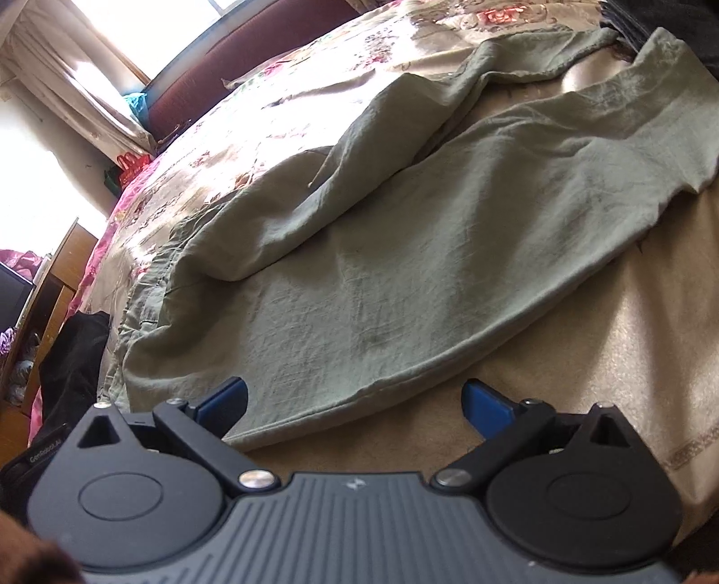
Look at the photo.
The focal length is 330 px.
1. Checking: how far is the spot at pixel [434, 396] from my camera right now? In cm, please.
Depth: 15.2 centimeters.
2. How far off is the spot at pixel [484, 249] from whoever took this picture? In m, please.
Its depth is about 0.179 meters.
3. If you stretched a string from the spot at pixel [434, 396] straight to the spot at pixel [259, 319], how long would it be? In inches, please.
Around 5.8 inches, point to point.
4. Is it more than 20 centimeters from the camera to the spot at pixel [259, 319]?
Yep.
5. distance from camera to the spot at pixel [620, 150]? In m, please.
That's 0.167 meters.
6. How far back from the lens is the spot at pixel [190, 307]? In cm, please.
It's about 26.4 centimeters away.
